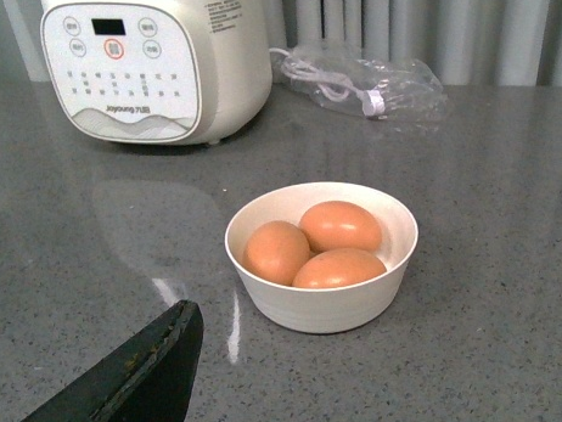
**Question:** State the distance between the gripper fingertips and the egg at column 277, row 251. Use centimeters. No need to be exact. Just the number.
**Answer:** 20

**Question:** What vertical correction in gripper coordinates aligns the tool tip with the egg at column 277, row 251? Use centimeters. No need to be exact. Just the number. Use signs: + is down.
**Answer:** 10

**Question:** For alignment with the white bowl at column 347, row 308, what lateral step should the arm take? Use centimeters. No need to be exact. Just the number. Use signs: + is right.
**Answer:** -1

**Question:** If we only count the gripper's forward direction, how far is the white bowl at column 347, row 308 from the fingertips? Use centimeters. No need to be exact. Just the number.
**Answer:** 13

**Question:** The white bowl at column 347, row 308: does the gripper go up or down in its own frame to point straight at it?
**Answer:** down

